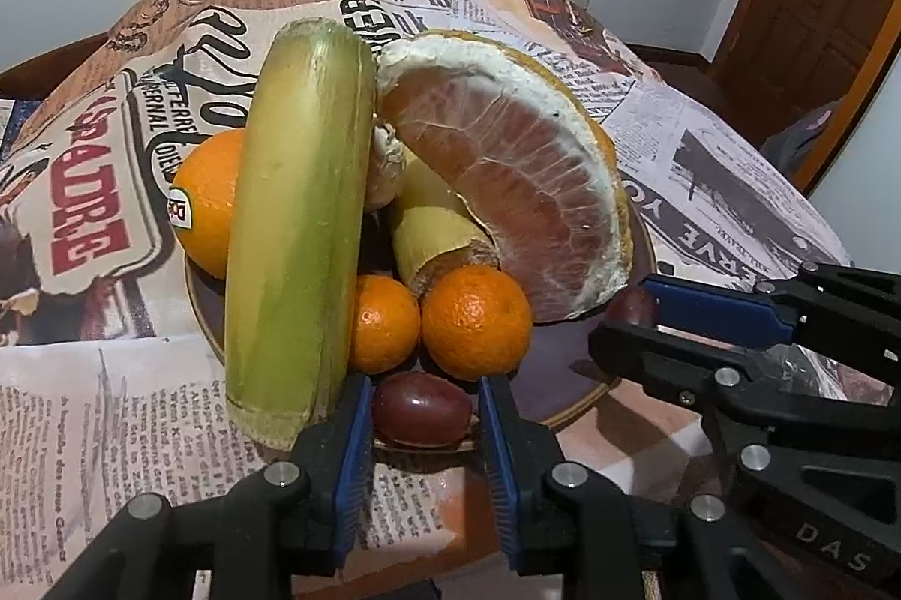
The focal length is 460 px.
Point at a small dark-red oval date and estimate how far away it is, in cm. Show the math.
Location: (422, 410)
Opposite edges: (422, 371), (422, 450)
Apparent size = 450 - 371 = 79 px
Actual size ≈ 2.1 cm
Distance from the camera = focal length · actual size / apparent size = 460 · 2.1 / 79 = 12.2 cm
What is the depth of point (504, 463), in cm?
8.3
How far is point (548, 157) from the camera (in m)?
0.132
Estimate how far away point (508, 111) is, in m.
0.127
